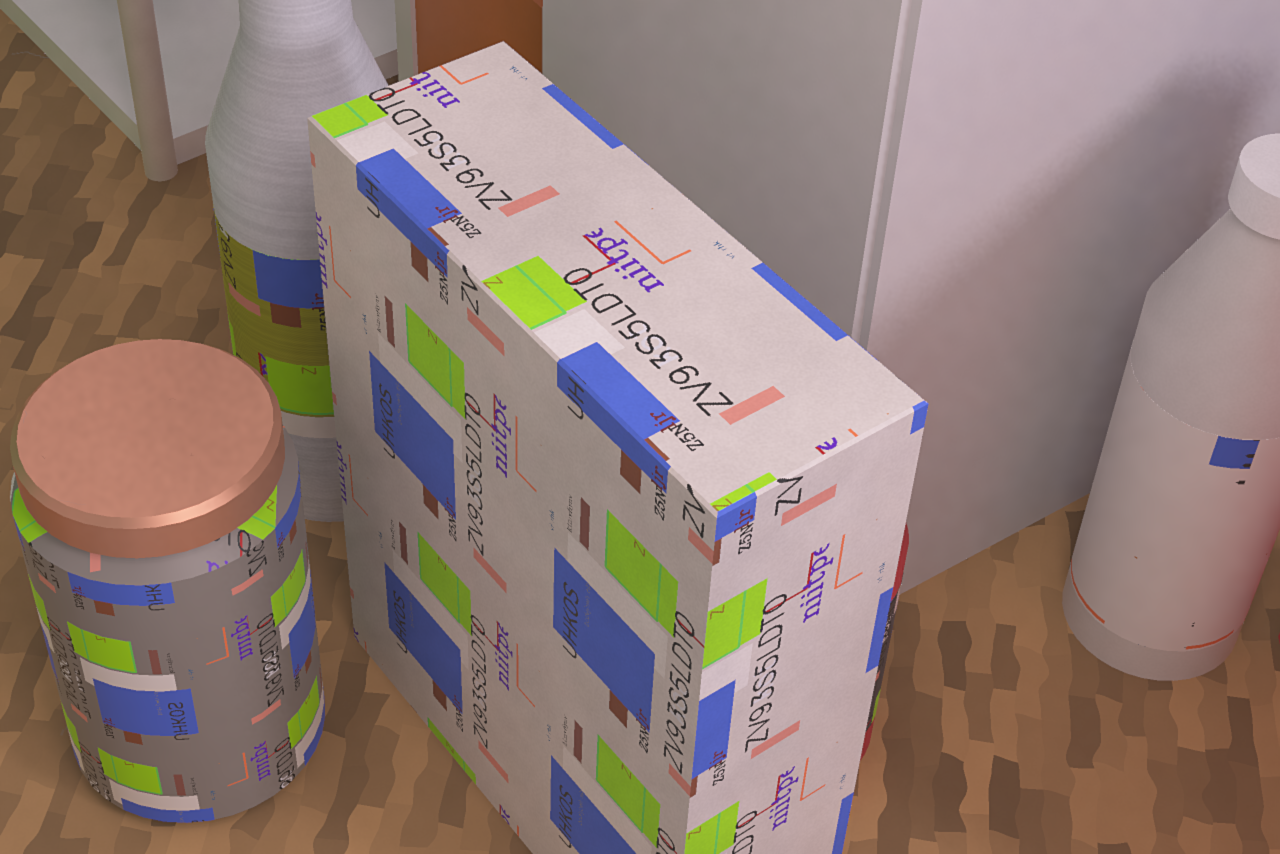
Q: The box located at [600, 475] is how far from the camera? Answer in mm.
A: 465
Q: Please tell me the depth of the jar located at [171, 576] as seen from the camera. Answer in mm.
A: 531
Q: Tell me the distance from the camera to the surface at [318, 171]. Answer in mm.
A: 526
